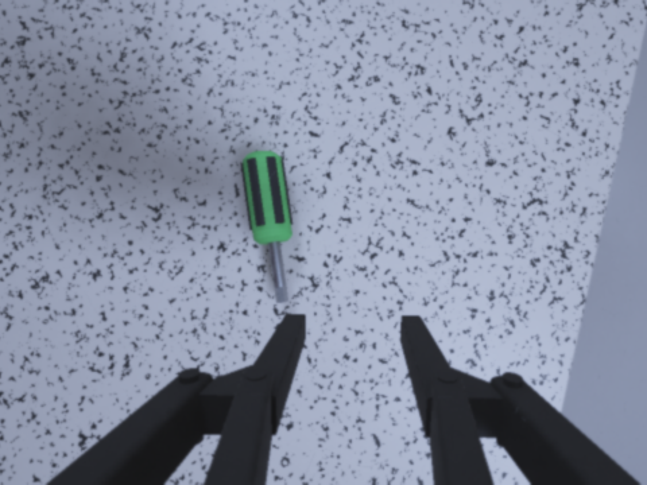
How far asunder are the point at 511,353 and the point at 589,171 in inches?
5.47

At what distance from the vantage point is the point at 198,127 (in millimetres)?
268

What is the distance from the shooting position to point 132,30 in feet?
0.90

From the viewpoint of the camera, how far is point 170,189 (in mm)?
266

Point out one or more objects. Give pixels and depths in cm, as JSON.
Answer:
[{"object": "screwdriver", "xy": [268, 209], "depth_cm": 23.5}]

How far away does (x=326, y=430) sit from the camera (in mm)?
249

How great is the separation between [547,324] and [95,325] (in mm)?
302

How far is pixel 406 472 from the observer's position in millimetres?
244

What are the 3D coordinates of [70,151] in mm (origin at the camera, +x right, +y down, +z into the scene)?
(-167, -61, 272)

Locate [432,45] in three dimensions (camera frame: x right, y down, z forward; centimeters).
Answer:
(7.8, -14.0, 26.1)

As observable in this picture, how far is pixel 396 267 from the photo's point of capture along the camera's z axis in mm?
253

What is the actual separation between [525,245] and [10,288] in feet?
1.13

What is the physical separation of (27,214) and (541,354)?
356 mm

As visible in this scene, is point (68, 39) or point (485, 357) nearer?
point (485, 357)

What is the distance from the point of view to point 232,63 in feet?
0.88

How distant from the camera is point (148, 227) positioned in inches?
10.46
